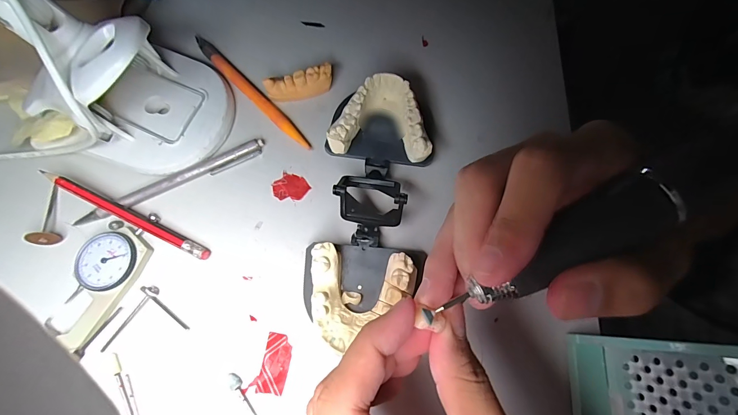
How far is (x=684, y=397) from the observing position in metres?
0.17

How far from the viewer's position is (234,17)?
0.959 ft

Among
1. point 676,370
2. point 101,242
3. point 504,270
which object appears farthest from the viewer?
point 101,242

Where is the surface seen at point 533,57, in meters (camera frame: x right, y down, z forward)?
(0.127, -0.116, 0.270)

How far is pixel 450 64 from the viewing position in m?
0.27

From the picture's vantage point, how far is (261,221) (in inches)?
9.46

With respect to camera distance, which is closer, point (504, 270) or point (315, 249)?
point (504, 270)

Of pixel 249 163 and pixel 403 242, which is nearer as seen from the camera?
pixel 403 242

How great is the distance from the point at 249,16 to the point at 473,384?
31.0cm

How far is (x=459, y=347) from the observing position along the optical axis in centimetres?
13.8

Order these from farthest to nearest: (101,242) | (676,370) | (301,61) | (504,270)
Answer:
(301,61) > (101,242) > (676,370) > (504,270)

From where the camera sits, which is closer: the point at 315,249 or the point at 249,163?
the point at 315,249

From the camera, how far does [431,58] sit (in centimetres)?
27.3

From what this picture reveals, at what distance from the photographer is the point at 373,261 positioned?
0.709ft

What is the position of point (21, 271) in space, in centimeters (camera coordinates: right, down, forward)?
(-23.8, 4.4, 23.9)

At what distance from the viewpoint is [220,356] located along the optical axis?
0.704 ft

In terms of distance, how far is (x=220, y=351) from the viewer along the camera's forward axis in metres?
0.21

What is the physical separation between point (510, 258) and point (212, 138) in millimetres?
217

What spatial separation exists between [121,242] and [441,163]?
0.722 ft

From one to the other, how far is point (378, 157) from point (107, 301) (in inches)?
7.76

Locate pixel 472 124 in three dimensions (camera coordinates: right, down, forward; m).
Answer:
(0.076, -0.061, 0.256)

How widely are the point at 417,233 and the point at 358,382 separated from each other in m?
0.13

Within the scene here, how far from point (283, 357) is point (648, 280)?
186mm
